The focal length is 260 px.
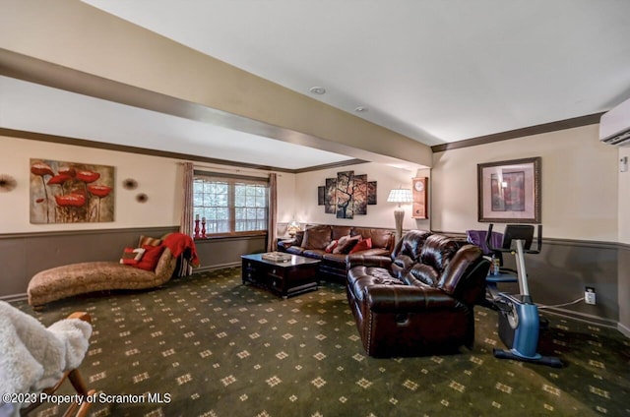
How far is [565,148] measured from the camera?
3.33 m

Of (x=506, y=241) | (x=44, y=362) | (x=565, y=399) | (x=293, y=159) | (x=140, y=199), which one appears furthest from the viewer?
(x=293, y=159)

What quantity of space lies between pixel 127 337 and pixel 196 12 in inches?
118

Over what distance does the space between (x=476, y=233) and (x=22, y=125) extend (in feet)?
21.3

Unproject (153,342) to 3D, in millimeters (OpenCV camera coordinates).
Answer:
(-1597, 1325, 2592)

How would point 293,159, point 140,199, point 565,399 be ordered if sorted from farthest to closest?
point 293,159 → point 140,199 → point 565,399

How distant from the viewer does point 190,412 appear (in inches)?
67.3

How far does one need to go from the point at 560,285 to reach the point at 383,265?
2.20 meters

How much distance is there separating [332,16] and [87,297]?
4.80 meters

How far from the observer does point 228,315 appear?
3.26 meters

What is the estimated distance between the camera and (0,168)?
12.3 feet

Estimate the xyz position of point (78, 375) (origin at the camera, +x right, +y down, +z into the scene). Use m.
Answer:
(-1.43, 1.01, 1.59)

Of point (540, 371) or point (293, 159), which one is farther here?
point (293, 159)

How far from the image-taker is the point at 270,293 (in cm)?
408

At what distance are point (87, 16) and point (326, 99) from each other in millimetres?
1906

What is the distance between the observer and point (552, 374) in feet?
7.01

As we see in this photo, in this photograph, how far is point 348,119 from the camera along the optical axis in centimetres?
316

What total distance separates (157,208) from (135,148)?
1138 millimetres

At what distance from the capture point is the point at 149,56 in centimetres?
176

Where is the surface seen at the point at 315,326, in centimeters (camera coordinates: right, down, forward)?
(1, 133, 297)

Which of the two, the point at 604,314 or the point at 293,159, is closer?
the point at 604,314

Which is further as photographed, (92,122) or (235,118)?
(92,122)

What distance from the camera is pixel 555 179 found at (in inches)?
134
